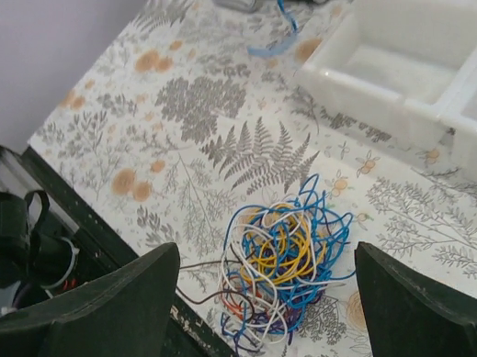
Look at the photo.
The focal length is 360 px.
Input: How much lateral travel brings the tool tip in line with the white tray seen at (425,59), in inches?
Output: Right 6.8 in
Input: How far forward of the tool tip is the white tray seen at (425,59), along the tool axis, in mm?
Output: About 296 mm
